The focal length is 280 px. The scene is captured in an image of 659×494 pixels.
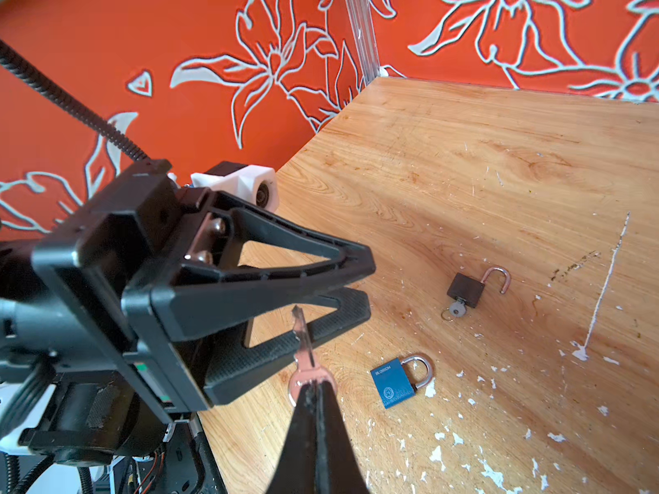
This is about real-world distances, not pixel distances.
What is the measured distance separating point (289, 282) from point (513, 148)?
471 mm

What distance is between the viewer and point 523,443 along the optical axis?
0.255m

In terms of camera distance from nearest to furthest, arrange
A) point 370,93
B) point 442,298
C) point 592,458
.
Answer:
point 592,458
point 442,298
point 370,93

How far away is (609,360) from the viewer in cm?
26.8

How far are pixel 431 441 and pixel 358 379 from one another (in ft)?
0.289

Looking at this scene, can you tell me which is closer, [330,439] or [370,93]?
[330,439]

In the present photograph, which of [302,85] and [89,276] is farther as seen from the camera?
[302,85]

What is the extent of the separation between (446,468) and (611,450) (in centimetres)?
12.7

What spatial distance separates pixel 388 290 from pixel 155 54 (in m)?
0.516

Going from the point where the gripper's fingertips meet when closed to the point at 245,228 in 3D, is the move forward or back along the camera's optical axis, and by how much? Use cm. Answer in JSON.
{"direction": "forward", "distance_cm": 3.4}

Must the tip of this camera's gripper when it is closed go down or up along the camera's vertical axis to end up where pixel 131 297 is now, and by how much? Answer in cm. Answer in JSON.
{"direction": "up", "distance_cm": 3.4}

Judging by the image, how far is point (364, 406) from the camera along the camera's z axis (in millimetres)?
311

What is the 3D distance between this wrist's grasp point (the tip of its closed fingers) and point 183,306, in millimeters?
51

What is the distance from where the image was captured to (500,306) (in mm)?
322

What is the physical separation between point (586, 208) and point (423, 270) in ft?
0.661

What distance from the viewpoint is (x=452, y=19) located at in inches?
20.80

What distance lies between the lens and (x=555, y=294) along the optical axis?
1.018ft

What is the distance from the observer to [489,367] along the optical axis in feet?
0.964

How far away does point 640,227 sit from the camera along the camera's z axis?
31.8 centimetres

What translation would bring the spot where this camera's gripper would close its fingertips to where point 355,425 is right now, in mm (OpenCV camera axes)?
(33, 131, 209)

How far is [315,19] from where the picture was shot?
0.590 m

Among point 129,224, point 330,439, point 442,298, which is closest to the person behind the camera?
point 330,439

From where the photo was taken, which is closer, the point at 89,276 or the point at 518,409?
the point at 89,276

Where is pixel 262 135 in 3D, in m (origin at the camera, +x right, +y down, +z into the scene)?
(-0.156, -0.240, 0.622)

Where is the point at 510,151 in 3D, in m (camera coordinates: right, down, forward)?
(0.277, -0.138, 0.434)

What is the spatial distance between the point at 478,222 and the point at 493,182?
0.236 ft

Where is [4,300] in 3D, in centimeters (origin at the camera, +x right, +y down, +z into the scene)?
(-11.9, 1.8, 9.6)
